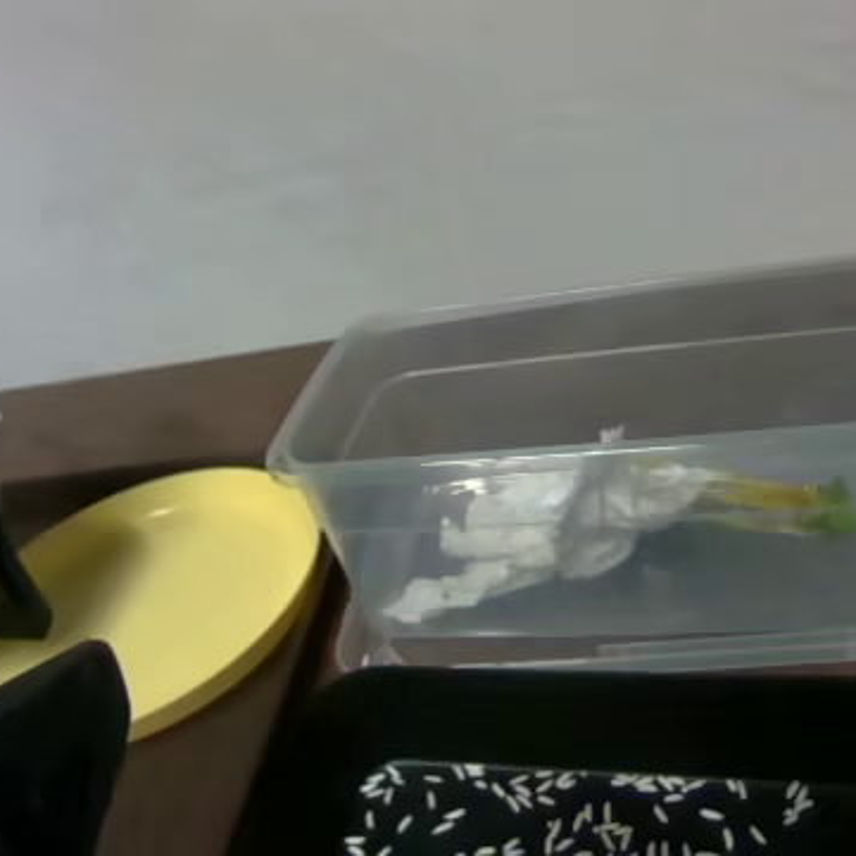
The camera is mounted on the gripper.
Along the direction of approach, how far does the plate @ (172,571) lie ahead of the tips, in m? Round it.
0.26 meters
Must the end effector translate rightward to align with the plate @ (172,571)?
no
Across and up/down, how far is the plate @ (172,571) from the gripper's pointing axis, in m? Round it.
0.17 meters to the left, 0.17 meters down
